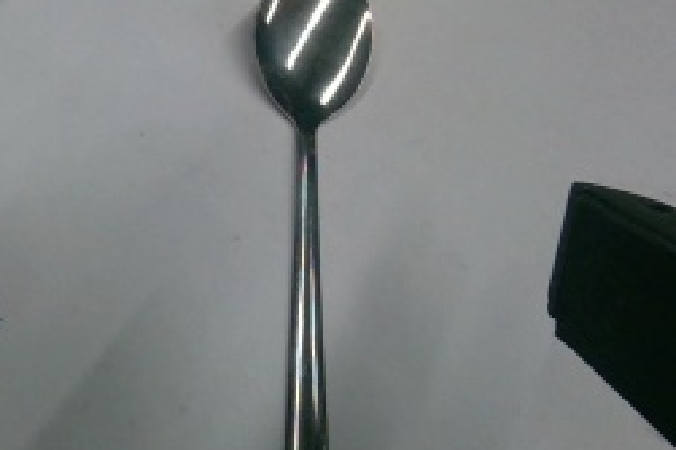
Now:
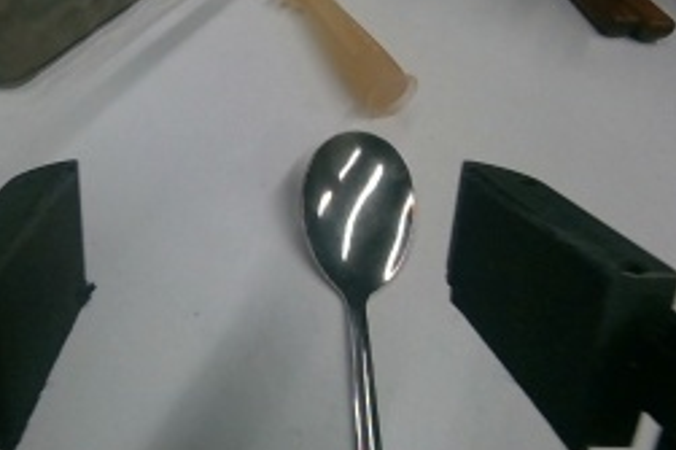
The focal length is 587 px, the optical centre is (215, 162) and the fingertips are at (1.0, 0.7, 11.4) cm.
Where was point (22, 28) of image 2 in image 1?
out of view
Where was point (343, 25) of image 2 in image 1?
out of view
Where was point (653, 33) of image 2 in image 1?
out of view
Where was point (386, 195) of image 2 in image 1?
[341, 8]
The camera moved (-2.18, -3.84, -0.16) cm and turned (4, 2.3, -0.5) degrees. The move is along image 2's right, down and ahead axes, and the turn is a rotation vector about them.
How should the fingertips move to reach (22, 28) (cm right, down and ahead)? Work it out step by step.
Match in image 1: out of view, so can't triangulate
Depth by eye ≈ 19.4 cm
Right of the camera = (x - centre x) × depth / focal length = (22 - 215) × 19.4 / 587 = -6.4 cm
Down from the camera = (y - centre y) × depth / focal length = (28 - 162) × 19.4 / 587 = -4.4 cm
Offset = (right, down, depth) - fingertips = (-6.4, -4.4, 19.4) - (1.0, 0.7, 11.4) = (-7.4, -5.1, 8.0) cm
If I closed now, would that point be between the fingertips? no
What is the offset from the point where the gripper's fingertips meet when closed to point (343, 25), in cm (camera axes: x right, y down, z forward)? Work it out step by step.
Match in image 1: out of view, so can't triangulate
Depth by eye ≈ 23.6 cm
Right of the camera = (x - centre x) × depth / focal length = (343 - 215) × 23.6 / 587 = 5.1 cm
Down from the camera = (y - centre y) × depth / focal length = (25 - 162) × 23.6 / 587 = -5.5 cm
Offset = (right, down, depth) - fingertips = (5.1, -5.5, 23.6) - (1.0, 0.7, 11.4) = (4.1, -6.2, 12.2) cm
If I closed now, would that point be between the fingertips? no
